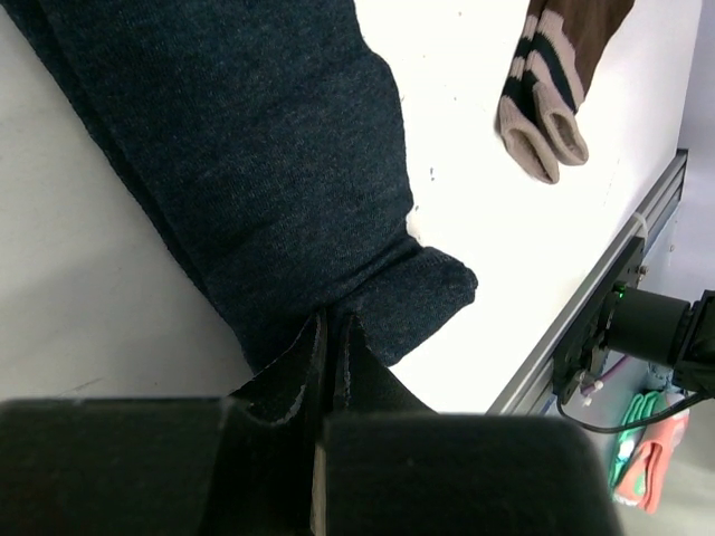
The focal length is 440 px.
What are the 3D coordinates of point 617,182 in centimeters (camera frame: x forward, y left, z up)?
(37.7, -22.8, 7.7)

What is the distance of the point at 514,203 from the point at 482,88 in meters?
0.074

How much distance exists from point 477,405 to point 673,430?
61.6 centimetres

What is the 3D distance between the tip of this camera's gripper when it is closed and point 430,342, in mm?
82

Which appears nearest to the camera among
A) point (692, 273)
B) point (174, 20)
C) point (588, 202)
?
point (174, 20)

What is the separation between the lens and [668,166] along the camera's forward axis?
20.92 inches

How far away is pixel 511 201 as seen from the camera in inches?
9.54

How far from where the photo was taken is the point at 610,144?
0.339 m

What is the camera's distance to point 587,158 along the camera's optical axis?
24.2 centimetres

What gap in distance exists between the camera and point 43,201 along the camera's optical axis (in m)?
0.091

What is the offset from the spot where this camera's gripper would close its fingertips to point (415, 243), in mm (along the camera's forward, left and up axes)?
(10, -27, 27)

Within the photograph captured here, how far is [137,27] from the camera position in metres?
0.088

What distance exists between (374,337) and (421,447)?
12.1cm

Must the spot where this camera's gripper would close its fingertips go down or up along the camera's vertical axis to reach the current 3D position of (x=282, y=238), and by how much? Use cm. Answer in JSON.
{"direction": "up", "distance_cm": 2.7}

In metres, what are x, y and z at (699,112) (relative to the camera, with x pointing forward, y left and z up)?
(0.519, -0.413, 0.190)

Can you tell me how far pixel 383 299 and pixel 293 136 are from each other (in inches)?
2.47

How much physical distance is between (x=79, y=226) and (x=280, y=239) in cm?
4.7

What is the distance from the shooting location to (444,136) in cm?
18.4

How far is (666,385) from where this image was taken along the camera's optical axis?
30.19 inches

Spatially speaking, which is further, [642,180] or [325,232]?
[642,180]

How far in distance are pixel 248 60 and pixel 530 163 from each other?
17.8 cm

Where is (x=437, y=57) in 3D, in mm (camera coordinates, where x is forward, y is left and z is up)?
(168, -32, 83)

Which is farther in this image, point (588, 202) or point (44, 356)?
point (588, 202)

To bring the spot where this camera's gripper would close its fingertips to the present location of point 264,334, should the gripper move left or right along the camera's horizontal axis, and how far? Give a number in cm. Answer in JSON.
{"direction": "left", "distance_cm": 2.1}

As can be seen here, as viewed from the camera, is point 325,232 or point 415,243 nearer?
point 325,232

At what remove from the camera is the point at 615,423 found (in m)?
0.681

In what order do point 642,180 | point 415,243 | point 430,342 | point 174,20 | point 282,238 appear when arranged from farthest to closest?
point 642,180, point 430,342, point 415,243, point 282,238, point 174,20
